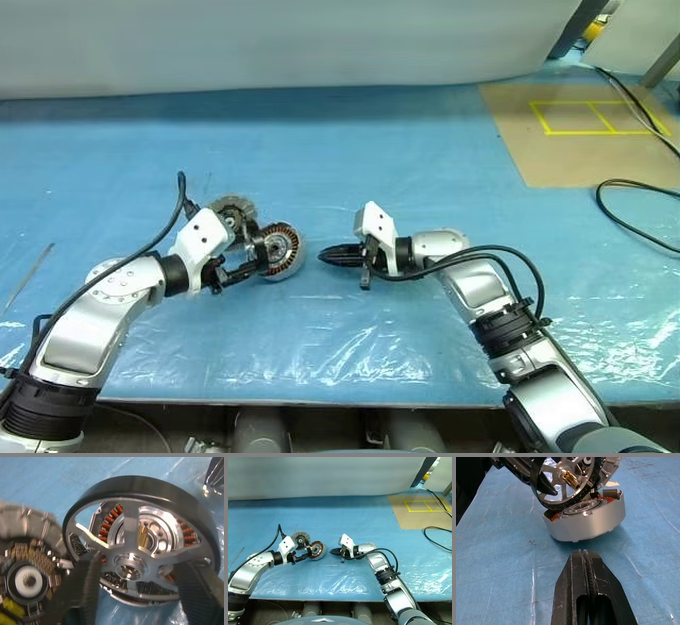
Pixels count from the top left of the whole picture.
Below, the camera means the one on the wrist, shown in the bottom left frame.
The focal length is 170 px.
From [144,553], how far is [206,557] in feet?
0.106

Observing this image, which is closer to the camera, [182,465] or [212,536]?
[212,536]

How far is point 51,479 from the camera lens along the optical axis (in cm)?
26.6

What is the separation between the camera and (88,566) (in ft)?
0.268

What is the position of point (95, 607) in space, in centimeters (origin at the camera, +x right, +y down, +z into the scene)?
(-0.7, 3.1, 7.8)

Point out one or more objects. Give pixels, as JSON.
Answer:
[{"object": "rotor", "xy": [144, 539]}, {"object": "ribbed disc", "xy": [18, 577]}]

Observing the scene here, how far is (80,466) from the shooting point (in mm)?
271

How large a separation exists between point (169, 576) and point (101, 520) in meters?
0.061

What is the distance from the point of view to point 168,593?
0.449ft

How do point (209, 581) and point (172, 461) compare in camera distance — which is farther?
point (172, 461)

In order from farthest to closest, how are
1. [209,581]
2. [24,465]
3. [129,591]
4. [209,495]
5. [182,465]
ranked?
[24,465] > [182,465] > [209,495] > [129,591] > [209,581]

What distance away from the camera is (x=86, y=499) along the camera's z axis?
0.292 ft

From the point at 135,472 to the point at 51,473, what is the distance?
135 mm

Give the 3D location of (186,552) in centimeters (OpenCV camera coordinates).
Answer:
(3.9, 0.6, 8.7)

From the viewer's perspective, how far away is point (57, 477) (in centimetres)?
26.6

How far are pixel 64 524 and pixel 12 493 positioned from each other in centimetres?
20.9

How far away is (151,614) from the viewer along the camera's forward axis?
5.82 inches

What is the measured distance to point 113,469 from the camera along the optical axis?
25.4 cm
